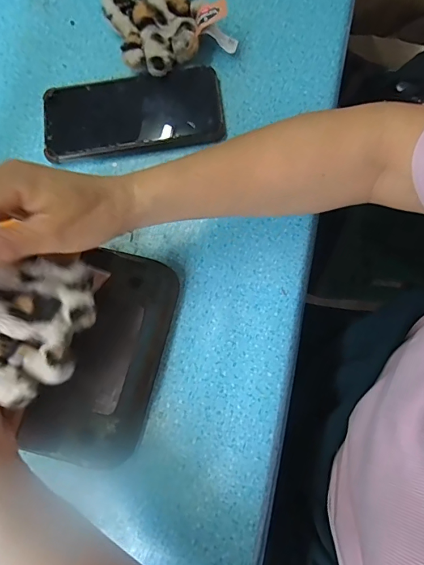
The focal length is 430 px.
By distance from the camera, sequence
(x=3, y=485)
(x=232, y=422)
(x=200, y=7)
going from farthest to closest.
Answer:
1. (x=200, y=7)
2. (x=232, y=422)
3. (x=3, y=485)

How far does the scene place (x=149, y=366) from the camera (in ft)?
1.12

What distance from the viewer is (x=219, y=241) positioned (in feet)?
1.23

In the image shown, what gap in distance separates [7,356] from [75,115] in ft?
0.83

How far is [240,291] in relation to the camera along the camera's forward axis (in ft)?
1.19

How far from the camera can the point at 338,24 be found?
1.369 ft

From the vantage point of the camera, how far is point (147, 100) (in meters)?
0.41

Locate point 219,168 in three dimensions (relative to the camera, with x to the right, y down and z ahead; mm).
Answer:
(6, -80, 295)

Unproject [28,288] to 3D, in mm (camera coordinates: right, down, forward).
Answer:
(-111, 4, 271)

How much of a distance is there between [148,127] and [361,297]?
84.9 cm

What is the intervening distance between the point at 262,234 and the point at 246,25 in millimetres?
228

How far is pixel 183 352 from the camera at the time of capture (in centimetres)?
35.6

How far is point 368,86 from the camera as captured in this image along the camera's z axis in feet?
1.69

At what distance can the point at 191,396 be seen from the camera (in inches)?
13.61

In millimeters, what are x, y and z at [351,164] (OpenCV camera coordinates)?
(99, -84, 292)

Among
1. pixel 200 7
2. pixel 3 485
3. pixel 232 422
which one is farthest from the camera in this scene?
pixel 200 7

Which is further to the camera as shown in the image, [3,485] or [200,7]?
[200,7]

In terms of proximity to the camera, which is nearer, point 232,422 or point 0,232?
point 0,232

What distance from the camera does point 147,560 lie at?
0.32 meters

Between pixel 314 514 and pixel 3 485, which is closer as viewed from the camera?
pixel 3 485

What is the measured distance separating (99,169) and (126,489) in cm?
27.9

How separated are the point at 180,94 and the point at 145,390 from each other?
0.890ft

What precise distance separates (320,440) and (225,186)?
11.59 inches
